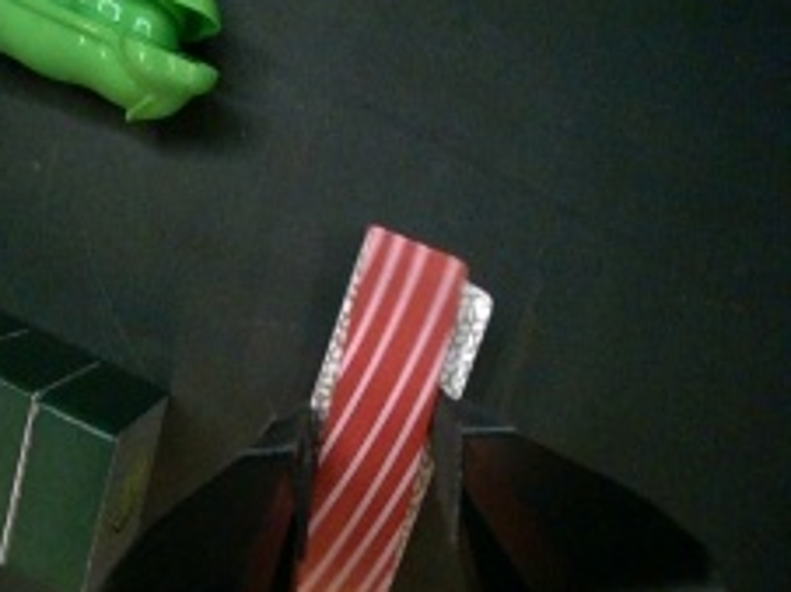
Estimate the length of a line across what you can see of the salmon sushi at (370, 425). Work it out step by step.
Physical size ≈ 3.0 cm
Opposite edges: (312, 405), (424, 445)
Apparent size = sqrt((424 - 312)^2 + (445 - 405)^2) = 119 px
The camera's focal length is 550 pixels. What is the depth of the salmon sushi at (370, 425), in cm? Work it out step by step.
Distance from the camera = focal length * physical size / apparent size = 550 * 3.0 / 119 = 13.9 cm
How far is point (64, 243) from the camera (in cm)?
16.2
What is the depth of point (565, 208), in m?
0.158
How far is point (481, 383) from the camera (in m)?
0.164
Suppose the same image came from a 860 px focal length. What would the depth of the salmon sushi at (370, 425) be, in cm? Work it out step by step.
Distance from the camera = focal length * physical size / apparent size = 860 * 3.0 / 119 = 21.7 cm
